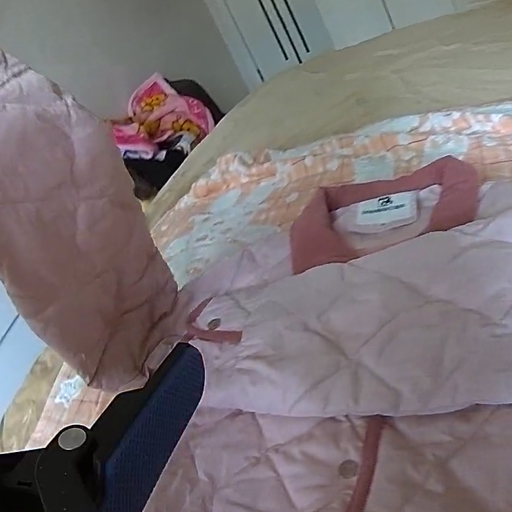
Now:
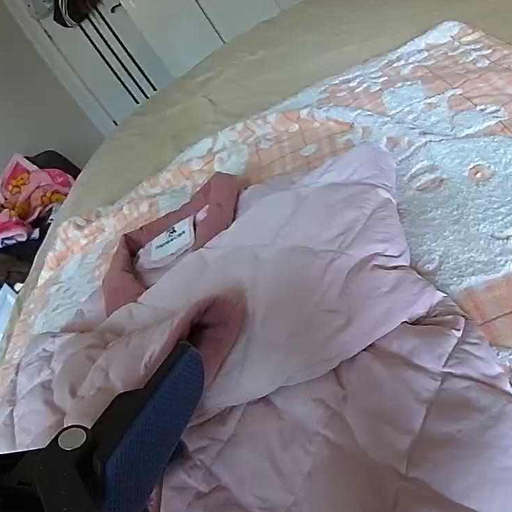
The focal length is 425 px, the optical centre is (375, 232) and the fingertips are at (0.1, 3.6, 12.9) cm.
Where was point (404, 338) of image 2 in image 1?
out of view
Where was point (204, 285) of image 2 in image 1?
[459, 270]
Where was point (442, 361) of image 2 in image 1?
out of view
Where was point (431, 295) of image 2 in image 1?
out of view
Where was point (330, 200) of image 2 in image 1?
out of view
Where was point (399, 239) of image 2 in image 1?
out of view
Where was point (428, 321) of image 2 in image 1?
out of view
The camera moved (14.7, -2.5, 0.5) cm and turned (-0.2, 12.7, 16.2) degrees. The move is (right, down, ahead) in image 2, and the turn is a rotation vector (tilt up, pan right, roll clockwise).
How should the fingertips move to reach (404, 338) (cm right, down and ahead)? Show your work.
In image 1: out of view, so can't triangulate
Estimated depth: about 24.7 cm
Right of the camera = (x - centre x) * depth / focal length = (404 - 375) * 24.7 / 425 = 1.7 cm
Down from the camera = (y - centre y) * depth / focal length = (338 - 232) * 24.7 / 425 = 6.2 cm
From the fingertips = (right, down, depth) - fingertips = (1.7, 6.2, 24.7) - (0.1, 3.6, 12.9) = (1.6, 2.6, 11.8) cm
Between the fingers? no
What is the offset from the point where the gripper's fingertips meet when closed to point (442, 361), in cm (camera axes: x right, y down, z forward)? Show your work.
In image 1: out of view, so can't triangulate
Estimated depth: about 22.7 cm
Right of the camera: about 3.8 cm
Down from the camera: about 7.2 cm
From the fingertips = (right, down, depth) - fingertips = (3.8, 7.2, 22.7) - (0.1, 3.6, 12.9) = (3.7, 3.6, 9.8) cm
Between the fingers? no
